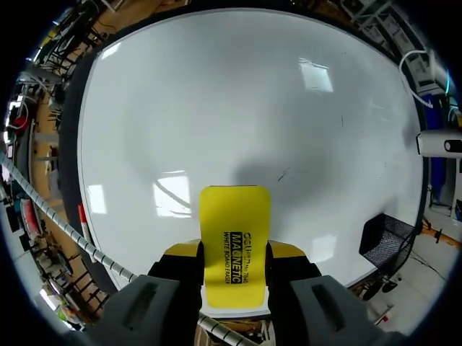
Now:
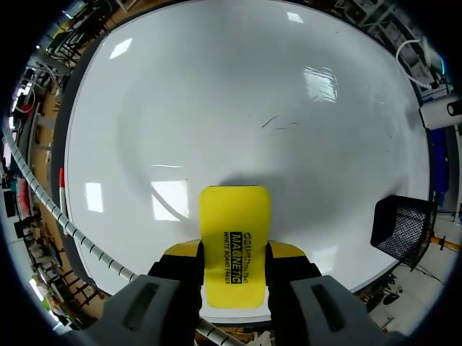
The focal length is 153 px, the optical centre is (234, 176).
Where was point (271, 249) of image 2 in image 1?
on the gripper
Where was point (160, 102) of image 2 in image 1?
[183, 157]
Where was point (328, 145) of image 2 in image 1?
[329, 188]
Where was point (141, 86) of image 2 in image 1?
[157, 134]
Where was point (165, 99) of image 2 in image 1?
[187, 154]
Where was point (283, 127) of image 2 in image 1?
[294, 180]
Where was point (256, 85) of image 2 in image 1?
[272, 139]
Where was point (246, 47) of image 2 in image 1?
[261, 89]
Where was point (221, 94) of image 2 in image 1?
[242, 151]
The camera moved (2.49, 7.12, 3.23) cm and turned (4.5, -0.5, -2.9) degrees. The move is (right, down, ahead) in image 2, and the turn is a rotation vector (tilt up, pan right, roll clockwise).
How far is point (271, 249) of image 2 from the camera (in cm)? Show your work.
In image 1: it moves with the camera, so can't triangulate
Depth ≈ 8.8 cm
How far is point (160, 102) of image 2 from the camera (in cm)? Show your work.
In image 1: (183, 157)
Lens distortion: too large to triangulate
Depth ≈ 14.2 cm
